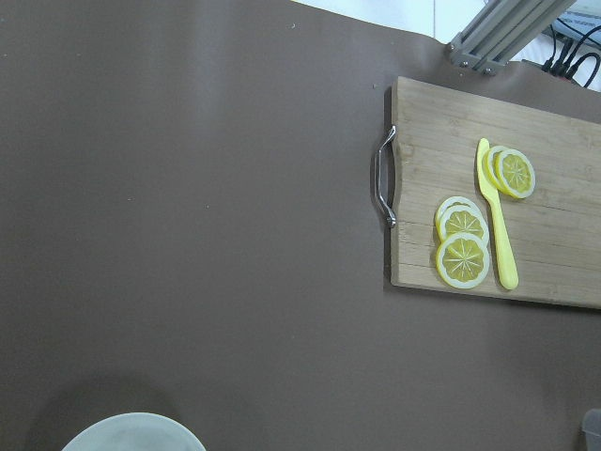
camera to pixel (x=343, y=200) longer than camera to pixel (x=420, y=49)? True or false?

false

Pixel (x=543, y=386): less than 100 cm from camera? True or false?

true

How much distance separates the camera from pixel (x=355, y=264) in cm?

About 44.1 cm from the camera.

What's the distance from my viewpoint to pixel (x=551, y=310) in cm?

About 49.0 cm from the camera.

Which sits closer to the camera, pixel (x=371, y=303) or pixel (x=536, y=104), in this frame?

It's pixel (x=371, y=303).

